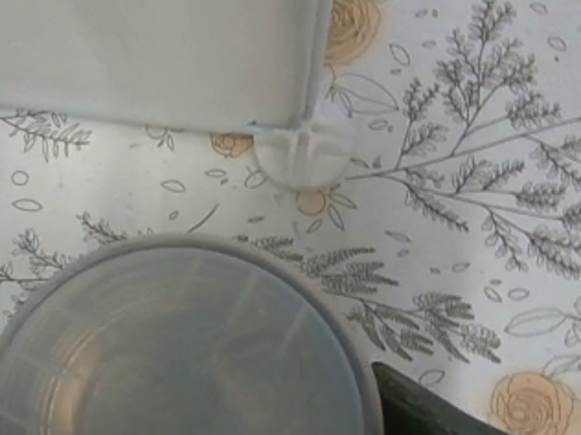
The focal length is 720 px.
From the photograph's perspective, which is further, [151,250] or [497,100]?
[497,100]

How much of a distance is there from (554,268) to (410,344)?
2.22 inches

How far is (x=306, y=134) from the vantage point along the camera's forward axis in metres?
0.251

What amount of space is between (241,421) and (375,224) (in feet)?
0.560

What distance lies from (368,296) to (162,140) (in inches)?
3.75

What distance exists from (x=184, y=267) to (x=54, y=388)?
0.026 m

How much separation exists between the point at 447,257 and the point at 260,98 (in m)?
0.089

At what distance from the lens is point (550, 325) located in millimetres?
258

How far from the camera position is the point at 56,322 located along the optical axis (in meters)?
0.104

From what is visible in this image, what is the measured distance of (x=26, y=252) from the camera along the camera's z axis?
0.259 meters

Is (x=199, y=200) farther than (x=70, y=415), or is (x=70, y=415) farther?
(x=199, y=200)

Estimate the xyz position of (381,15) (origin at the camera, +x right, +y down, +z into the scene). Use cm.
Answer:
(3.3, -7.5, 28.6)

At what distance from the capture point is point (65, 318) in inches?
4.09

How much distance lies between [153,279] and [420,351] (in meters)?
0.166

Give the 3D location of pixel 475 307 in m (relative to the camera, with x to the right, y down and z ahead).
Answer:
(0.064, 0.032, 0.259)

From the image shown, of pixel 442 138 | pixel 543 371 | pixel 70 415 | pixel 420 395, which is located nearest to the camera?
pixel 70 415

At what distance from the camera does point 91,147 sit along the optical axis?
27.0 cm

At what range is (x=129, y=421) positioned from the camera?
10.0 cm

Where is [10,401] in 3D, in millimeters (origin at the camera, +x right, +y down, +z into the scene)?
(-42, 27, 101)

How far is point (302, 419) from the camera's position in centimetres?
10.1

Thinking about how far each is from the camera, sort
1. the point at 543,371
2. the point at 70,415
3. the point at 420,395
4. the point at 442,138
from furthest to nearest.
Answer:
the point at 442,138 > the point at 543,371 > the point at 420,395 > the point at 70,415

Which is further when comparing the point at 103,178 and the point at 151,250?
the point at 103,178

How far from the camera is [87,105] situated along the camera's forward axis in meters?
0.258
